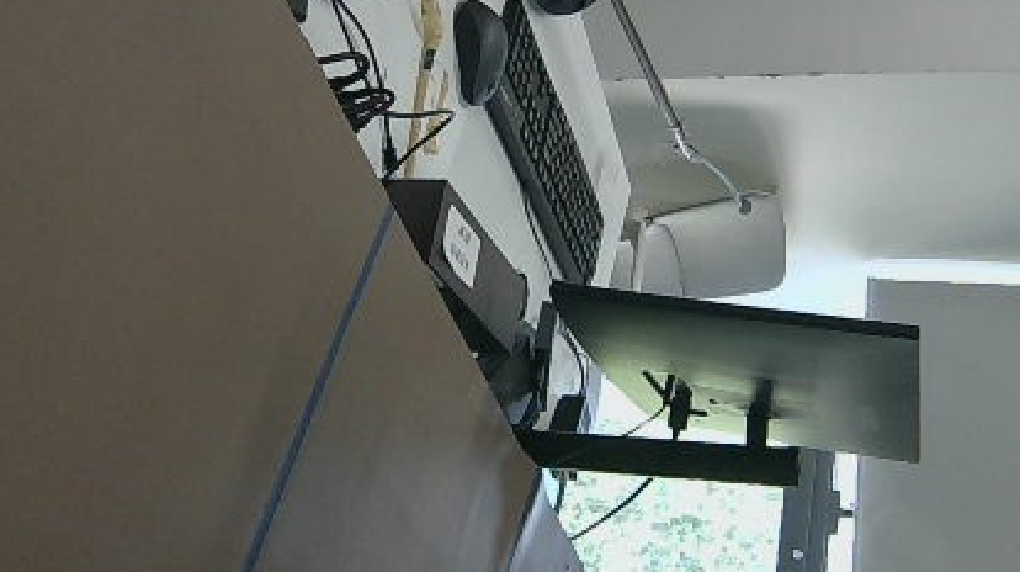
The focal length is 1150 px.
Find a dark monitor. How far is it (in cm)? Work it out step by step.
Position in the image: (838, 375)
Opposite edges: (589, 353), (916, 394)
Size in the image = √((916 - 589)² + (394 - 353)²) = 330 px
Actual size ≈ 31.0 cm
Distance = focal length × actual size / size in the image = 1150 × 31.0 / 330 = 108.0 cm
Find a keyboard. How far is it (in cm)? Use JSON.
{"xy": [526, 109], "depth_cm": 131.8}
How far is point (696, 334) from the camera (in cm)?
103.2
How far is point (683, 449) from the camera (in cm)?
120.2
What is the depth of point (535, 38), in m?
1.38
